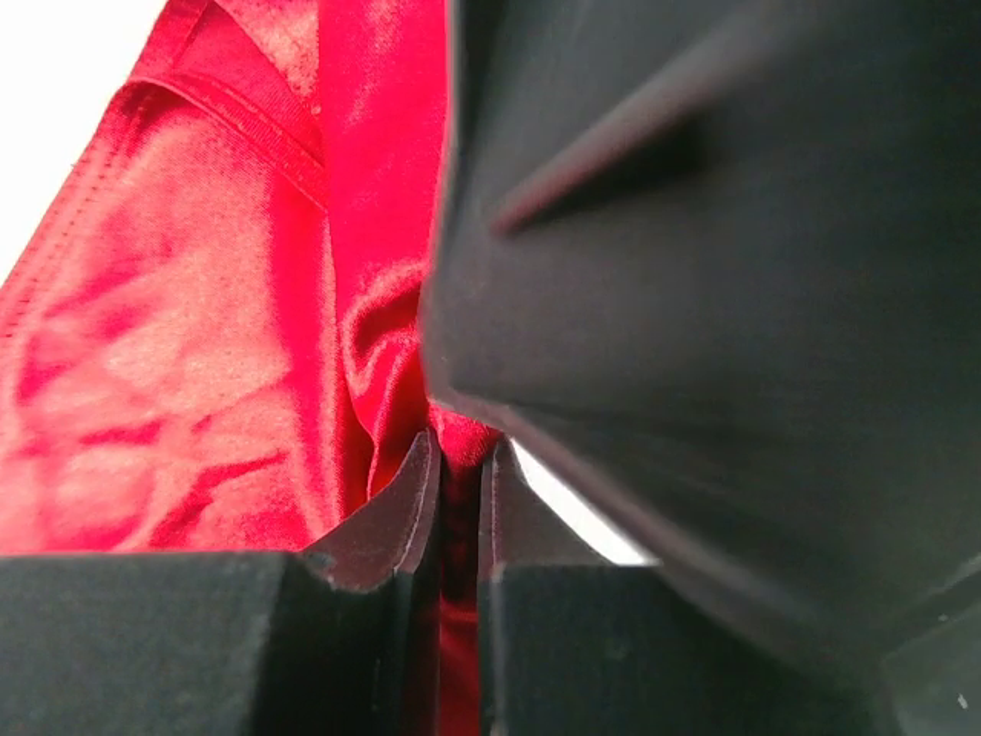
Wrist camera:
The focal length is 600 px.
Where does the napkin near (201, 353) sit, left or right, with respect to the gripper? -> Left.
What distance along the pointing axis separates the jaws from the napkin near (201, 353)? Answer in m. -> 0.025 m.
